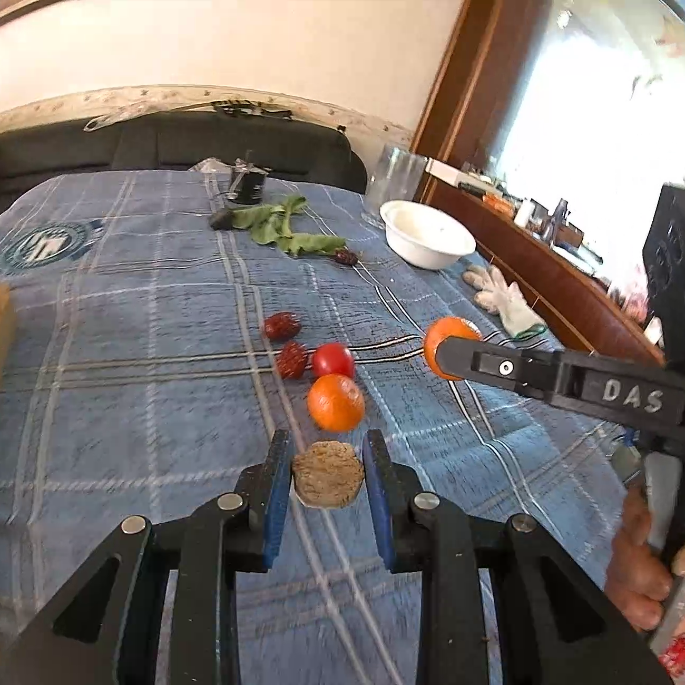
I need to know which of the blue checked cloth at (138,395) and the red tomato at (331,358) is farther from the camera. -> The red tomato
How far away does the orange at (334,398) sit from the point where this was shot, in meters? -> Approximately 0.186 m
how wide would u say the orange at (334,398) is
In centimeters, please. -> Approximately 3.2 cm
